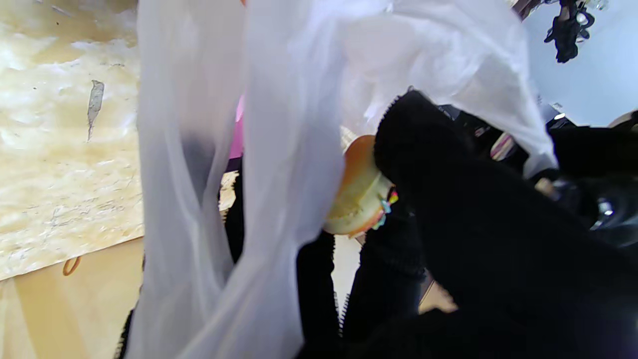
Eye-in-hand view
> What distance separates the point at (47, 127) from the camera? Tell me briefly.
The point at (47, 127) lies at roughly 20.8 cm from the camera.
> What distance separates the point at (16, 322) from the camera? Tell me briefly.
The point at (16, 322) lies at roughly 28.8 cm from the camera.
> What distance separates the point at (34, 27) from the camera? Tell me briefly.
The point at (34, 27) lies at roughly 15.7 cm from the camera.
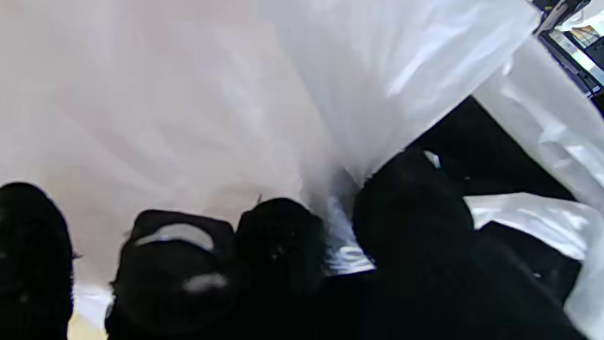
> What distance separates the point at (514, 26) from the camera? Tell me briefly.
The point at (514, 26) lies at roughly 9.4 cm from the camera.
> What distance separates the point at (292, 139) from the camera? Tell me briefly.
The point at (292, 139) lies at roughly 10.3 cm from the camera.
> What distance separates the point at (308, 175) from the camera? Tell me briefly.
The point at (308, 175) lies at roughly 10.4 cm from the camera.
